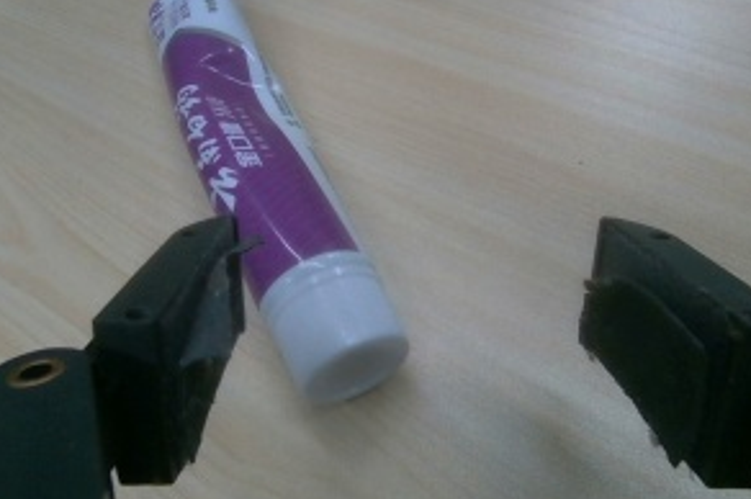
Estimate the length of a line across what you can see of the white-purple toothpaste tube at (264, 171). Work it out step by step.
Real size: about 3.1 cm
Edge pixels: (211, 198), (310, 149)
Size in pixels = sqrt((310 - 211)^2 + (198 - 149)^2) = 110 px
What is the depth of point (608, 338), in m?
0.091
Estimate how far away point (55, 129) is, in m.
0.213
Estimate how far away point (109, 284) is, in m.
0.167
